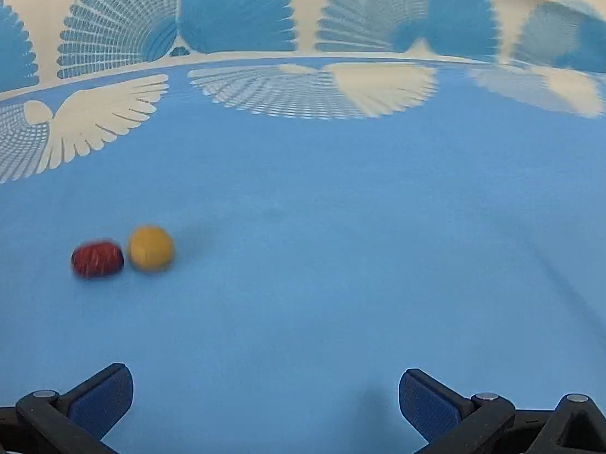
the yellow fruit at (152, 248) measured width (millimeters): 28
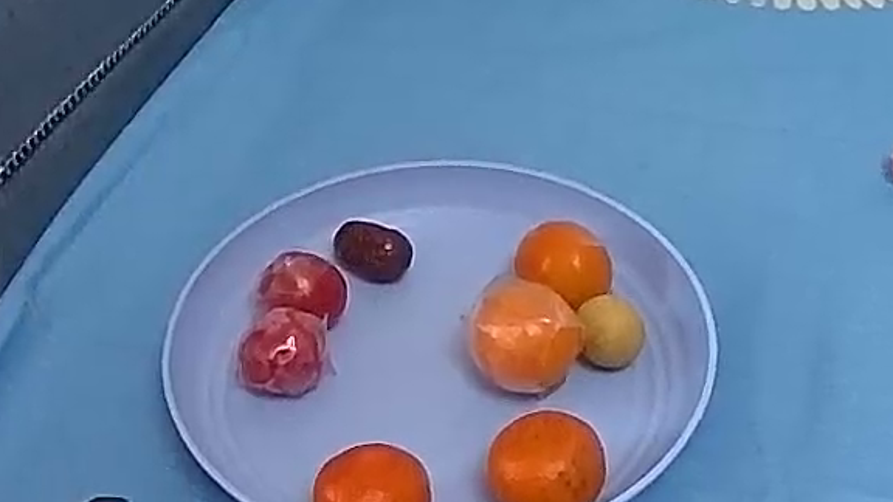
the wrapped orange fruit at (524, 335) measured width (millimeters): 40
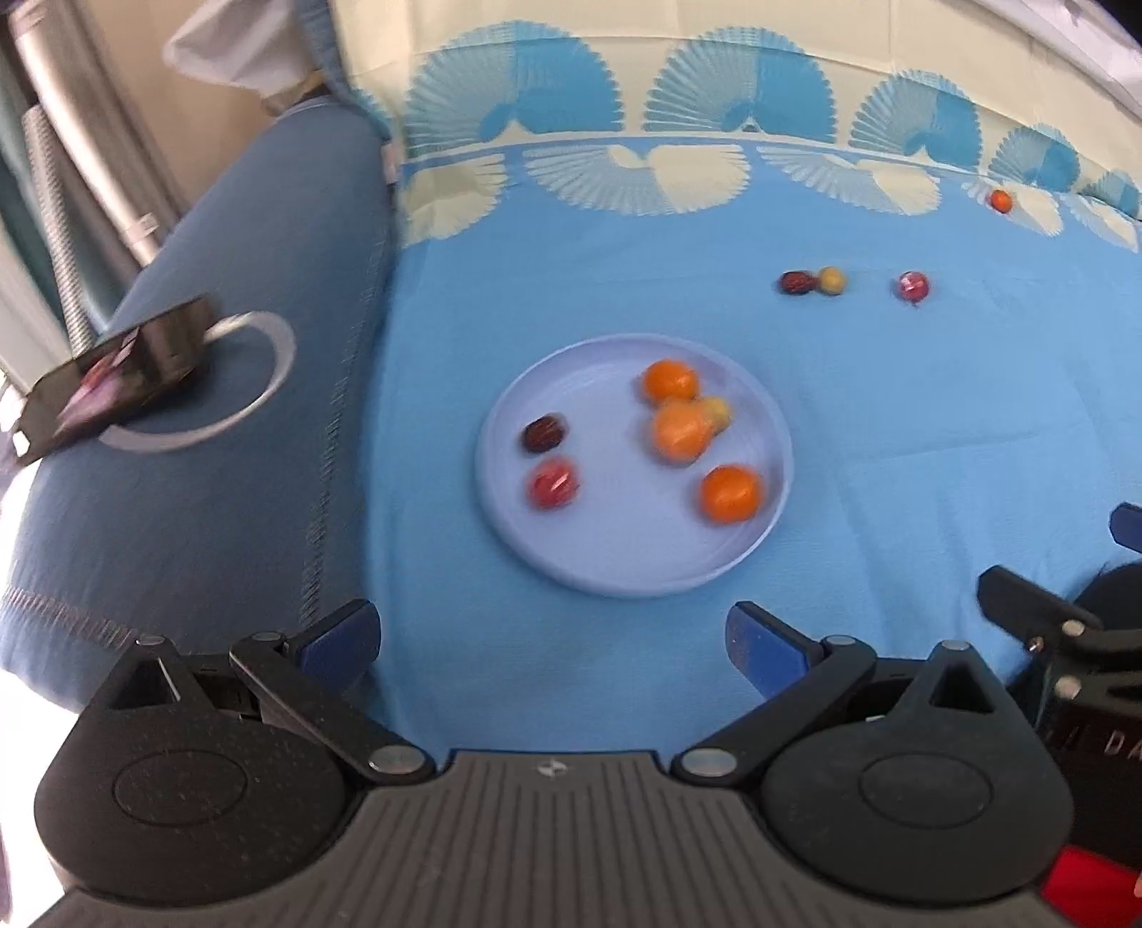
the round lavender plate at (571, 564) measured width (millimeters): 204
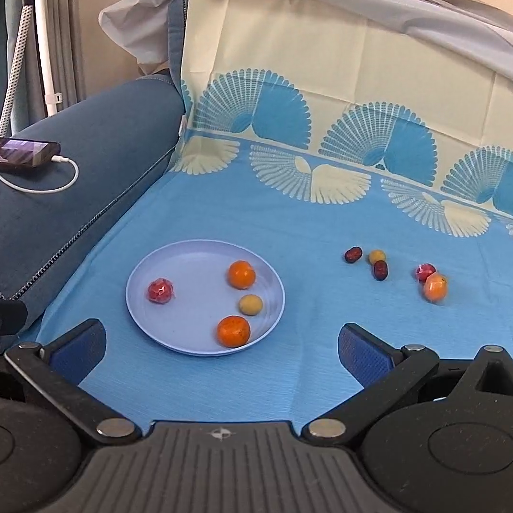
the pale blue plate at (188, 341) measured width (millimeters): 200
